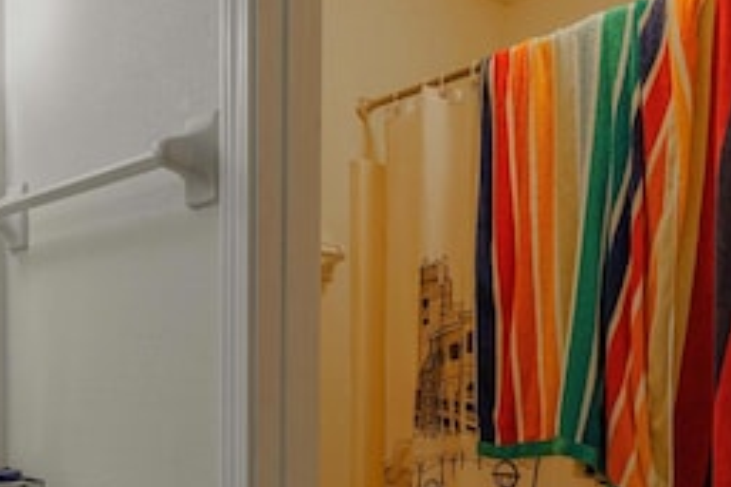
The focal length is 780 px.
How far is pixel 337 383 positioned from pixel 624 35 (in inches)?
43.3

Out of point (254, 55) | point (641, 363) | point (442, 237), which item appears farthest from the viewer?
point (442, 237)

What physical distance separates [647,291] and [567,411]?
27 cm

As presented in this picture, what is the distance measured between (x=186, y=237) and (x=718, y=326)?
29.6 inches

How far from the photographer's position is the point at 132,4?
133 centimetres

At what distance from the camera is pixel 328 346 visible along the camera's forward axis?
211cm

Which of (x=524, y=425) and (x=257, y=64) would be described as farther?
(x=524, y=425)

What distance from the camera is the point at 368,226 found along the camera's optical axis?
2.11m

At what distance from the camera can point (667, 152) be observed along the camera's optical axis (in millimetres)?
1396

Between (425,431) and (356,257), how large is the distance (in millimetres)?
509

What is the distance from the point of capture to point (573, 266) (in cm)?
153

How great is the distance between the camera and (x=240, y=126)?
1082 millimetres

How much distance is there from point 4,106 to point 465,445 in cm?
126

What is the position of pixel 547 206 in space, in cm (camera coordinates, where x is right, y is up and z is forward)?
(35, 6, 158)

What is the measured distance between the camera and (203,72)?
46.4 inches

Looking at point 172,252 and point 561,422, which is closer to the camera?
point 172,252

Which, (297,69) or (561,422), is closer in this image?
(297,69)

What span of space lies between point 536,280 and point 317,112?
0.65 m

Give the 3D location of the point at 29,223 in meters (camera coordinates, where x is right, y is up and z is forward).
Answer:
(-0.66, 0.03, 1.51)

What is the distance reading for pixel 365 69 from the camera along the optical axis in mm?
2252

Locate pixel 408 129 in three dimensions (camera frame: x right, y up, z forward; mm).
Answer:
(100, 268, 2030)

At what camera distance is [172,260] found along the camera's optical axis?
46.3 inches

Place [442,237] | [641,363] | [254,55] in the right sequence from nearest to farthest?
1. [254,55]
2. [641,363]
3. [442,237]
